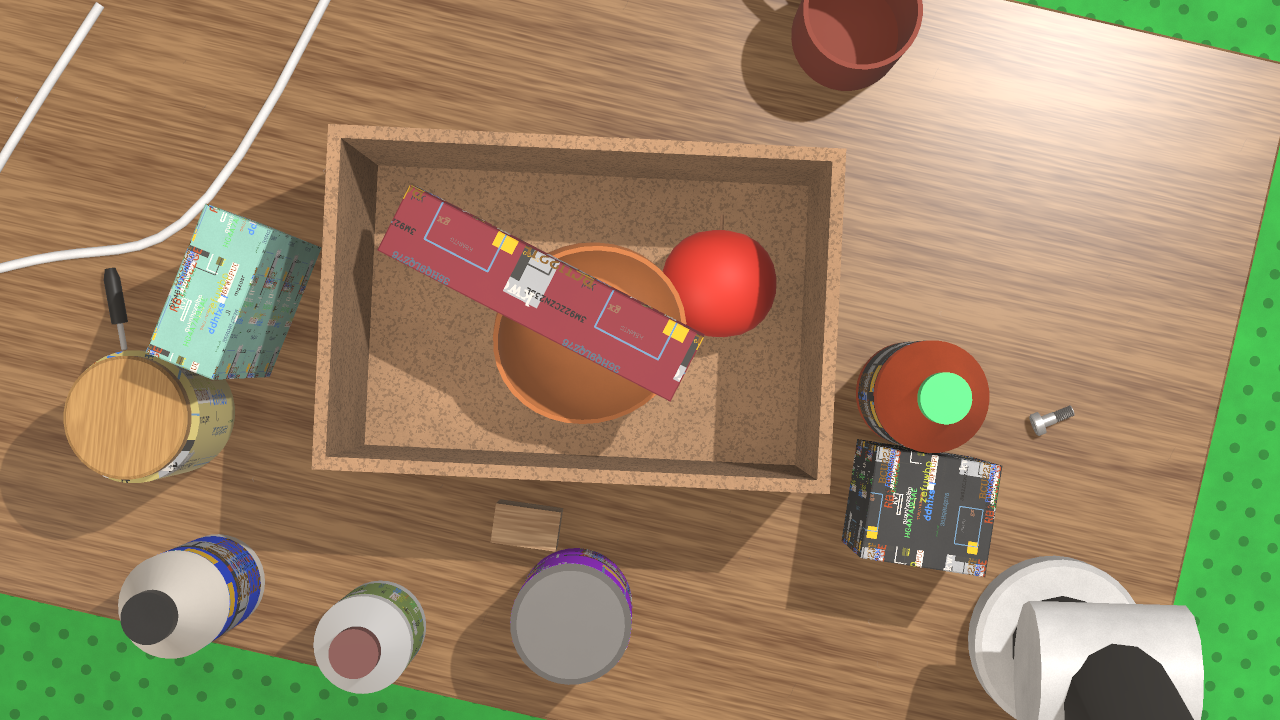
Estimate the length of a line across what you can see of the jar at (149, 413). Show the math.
Physical span: about 7.6 cm
Opposite edges: (125, 482), (167, 362)
Apparent span = sqrt((167 - 125)^2 + (482 - 362)^2) = 127 px
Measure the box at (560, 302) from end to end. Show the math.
Physical span: about 19.5 cm
Opposite edges: (394, 217), (687, 367)
Apparent span = sqrt((687 - 394)^2 + (367 - 217)^2) = 329 px
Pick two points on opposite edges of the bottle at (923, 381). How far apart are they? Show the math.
Physical span: about 6.6 cm
Opposite edges: (923, 341), (923, 451)
Apparent span = 451 - 341 = 110 px
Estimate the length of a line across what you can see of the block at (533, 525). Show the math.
Physical span: about 4.2 cm
Opposite edges: (494, 520), (559, 529)
Apparent span = sqrt((559 - 494)^2 + (529 - 520)^2) = 66 px
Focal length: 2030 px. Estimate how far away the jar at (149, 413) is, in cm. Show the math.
Depth = focal length * physical span / apparent span = 2030 * 7.6 / 127 = 121.5 cm
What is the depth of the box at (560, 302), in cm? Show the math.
Depth = focal length * physical span / apparent span = 2030 * 19.5 / 329 = 120.3 cm
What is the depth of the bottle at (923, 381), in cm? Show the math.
Depth = focal length * physical span / apparent span = 2030 * 6.6 / 110 = 121.8 cm
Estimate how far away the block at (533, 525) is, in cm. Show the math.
Depth = focal length * physical span / apparent span = 2030 * 4.2 / 66 = 129.2 cm
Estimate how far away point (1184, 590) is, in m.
2.166
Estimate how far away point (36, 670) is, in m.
2.166
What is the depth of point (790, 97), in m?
1.346
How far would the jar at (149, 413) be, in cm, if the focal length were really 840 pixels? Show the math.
Depth = focal length * physical span / apparent span = 840 * 7.6 / 127 = 50.3 cm
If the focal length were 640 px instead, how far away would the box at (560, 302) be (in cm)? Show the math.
Depth = focal length * physical span / apparent span = 640 * 19.5 / 329 = 37.9 cm
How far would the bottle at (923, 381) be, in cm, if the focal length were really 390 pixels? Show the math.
Depth = focal length * physical span / apparent span = 390 * 6.6 / 110 = 23.4 cm
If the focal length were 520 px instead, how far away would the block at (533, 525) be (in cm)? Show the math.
Depth = focal length * physical span / apparent span = 520 * 4.2 / 66 = 33.1 cm
